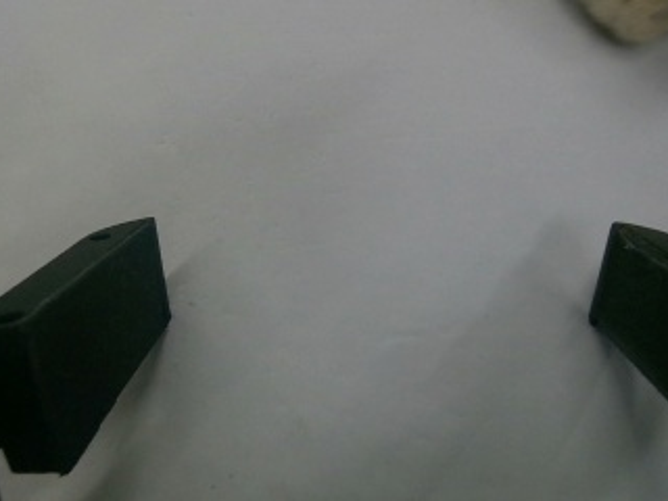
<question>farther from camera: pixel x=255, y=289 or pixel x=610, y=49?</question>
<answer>pixel x=610, y=49</answer>
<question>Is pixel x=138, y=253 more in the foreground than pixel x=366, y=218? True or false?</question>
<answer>true</answer>
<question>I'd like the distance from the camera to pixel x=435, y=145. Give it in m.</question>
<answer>0.116 m</answer>
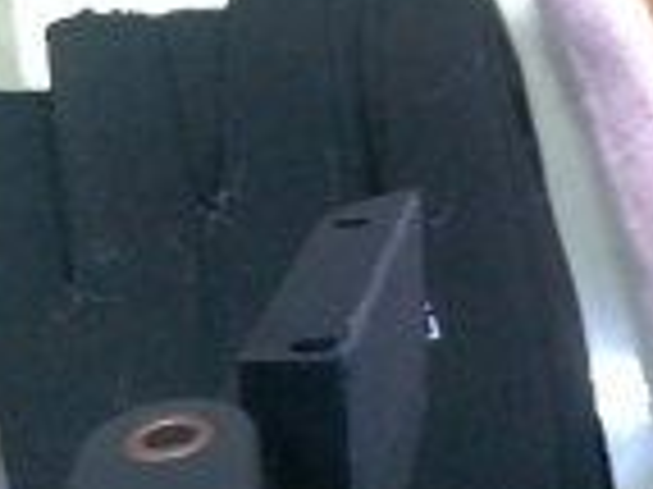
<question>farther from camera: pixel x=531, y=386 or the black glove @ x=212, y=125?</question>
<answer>the black glove @ x=212, y=125</answer>
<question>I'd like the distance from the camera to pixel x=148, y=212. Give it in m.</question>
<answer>0.170 m</answer>
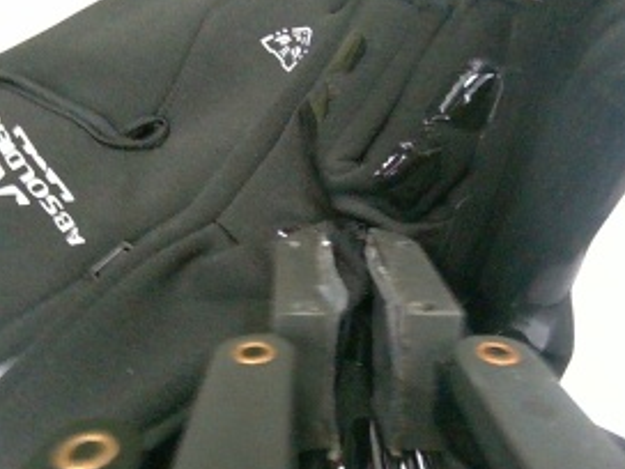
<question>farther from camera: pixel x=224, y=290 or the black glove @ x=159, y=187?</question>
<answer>the black glove @ x=159, y=187</answer>
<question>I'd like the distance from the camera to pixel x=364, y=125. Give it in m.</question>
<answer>0.115 m</answer>
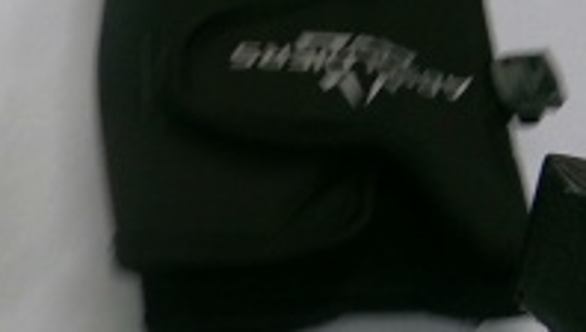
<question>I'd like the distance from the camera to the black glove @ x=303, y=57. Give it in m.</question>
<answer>0.138 m</answer>
